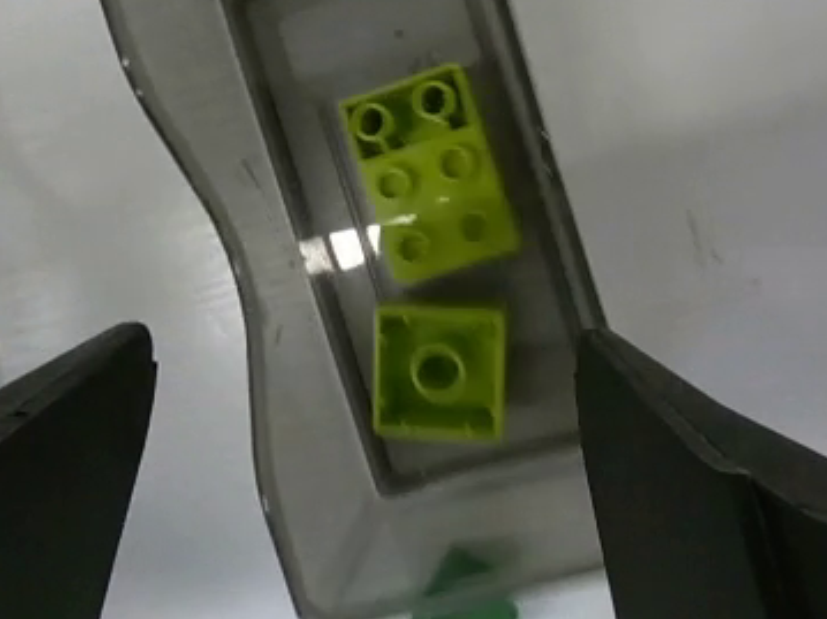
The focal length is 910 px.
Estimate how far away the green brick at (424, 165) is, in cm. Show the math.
Actual span ≈ 4.8 cm
Edge pixels: (397, 83), (459, 268)
Span in pixels = sqrt((459 - 397)^2 + (268 - 83)^2) = 195 px
Depth = focal length * actual span / span in pixels = 910 * 4.8 / 195 = 22.4 cm
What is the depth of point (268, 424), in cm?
19.7
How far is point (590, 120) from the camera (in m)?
0.234
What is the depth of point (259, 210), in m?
0.235
